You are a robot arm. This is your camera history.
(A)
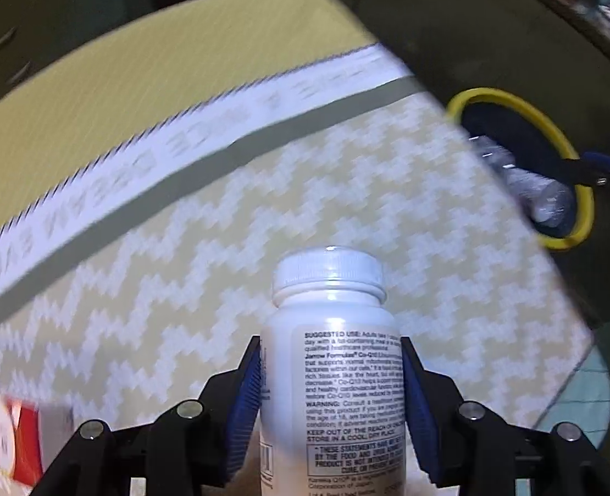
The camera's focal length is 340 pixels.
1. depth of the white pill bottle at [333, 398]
about 8.2 centimeters
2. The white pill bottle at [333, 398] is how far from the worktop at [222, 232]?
about 14.3 centimeters
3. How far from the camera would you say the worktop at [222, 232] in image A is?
about 20.3 centimeters
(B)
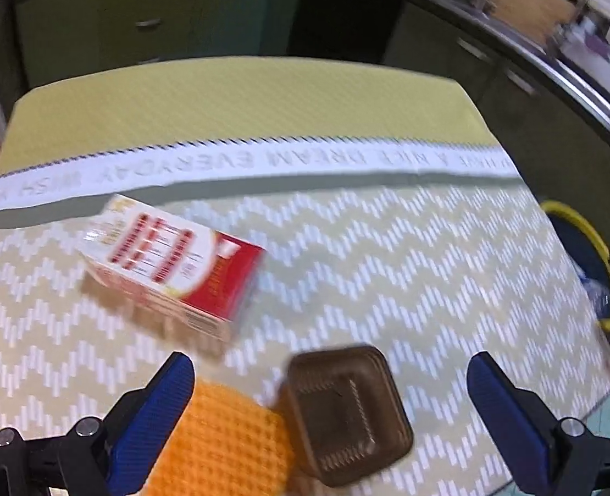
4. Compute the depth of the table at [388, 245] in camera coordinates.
about 26.6 centimeters
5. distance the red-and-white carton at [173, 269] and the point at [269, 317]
about 6.8 centimeters
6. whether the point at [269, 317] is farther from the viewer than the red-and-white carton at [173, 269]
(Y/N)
Y
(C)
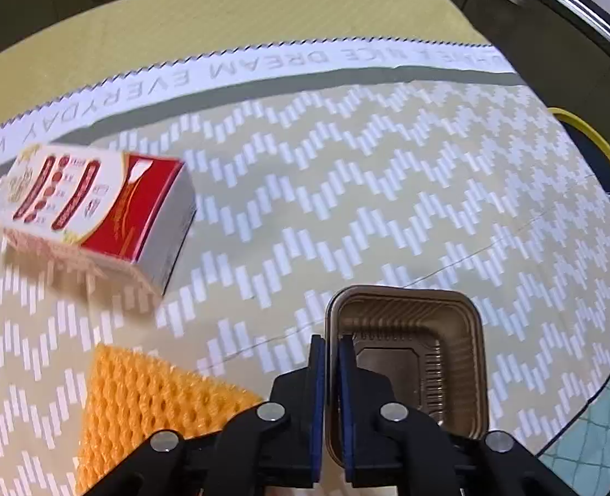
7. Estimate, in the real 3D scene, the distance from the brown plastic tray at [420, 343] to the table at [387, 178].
about 10.4 centimeters
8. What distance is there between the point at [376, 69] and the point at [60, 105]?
about 25.7 centimeters
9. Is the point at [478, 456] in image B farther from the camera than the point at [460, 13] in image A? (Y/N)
N
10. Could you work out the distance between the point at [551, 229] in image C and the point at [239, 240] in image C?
about 20.9 centimeters
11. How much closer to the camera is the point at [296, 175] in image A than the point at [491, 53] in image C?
8.2 centimeters
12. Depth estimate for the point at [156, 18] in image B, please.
about 121.7 centimeters
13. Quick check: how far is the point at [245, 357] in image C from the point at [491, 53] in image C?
about 40.6 centimeters
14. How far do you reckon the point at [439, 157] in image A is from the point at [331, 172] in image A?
about 9.1 centimeters
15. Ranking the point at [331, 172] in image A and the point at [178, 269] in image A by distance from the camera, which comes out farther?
the point at [331, 172] in image A
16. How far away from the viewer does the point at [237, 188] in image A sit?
about 21.6 centimeters
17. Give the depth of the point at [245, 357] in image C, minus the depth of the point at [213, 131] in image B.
-16.9 centimeters
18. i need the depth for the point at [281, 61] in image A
about 26.7 centimeters
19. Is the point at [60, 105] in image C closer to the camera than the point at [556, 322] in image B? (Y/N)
Y
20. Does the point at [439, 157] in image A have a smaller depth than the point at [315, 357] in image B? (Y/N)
N
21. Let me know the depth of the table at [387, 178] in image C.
about 19.2 centimeters
